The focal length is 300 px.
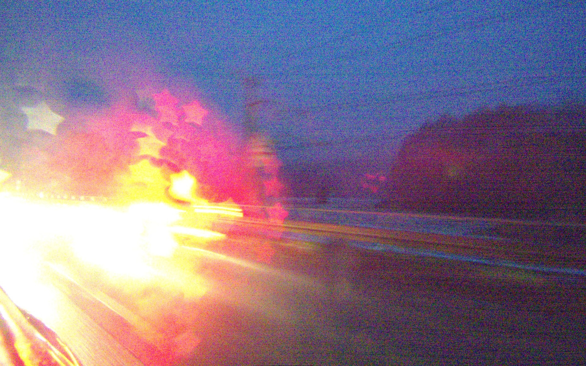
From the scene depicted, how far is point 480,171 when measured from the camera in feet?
142

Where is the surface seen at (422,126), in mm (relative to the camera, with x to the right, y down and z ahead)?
(28268, -11471, 64212)

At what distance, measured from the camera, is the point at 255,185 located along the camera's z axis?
37.8 ft

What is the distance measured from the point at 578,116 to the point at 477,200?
15.3 m

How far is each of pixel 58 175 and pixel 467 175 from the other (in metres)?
62.2

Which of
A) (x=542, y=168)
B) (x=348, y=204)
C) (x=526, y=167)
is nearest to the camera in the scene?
(x=348, y=204)

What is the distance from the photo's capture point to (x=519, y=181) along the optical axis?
30.6 metres

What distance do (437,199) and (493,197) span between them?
57.8ft

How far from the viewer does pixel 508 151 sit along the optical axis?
3665 cm

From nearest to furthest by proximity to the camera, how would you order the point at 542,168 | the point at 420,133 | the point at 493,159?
1. the point at 542,168
2. the point at 493,159
3. the point at 420,133

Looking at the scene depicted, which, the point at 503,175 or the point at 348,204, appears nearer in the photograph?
the point at 348,204

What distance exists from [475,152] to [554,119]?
941 centimetres

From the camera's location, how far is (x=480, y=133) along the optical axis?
4379 centimetres

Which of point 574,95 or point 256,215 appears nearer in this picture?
point 256,215

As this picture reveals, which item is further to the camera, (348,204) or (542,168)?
(542,168)

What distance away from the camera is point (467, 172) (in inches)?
1697

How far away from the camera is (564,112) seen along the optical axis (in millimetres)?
38238

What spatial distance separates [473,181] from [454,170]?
11.1ft

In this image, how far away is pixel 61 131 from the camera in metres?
3.42

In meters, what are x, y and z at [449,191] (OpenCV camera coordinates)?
(26.12, 1.47, 49.36)

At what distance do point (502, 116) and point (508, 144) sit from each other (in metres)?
6.72

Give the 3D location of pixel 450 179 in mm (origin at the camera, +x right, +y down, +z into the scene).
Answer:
(26867, -390, 50599)

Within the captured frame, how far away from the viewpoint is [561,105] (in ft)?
127
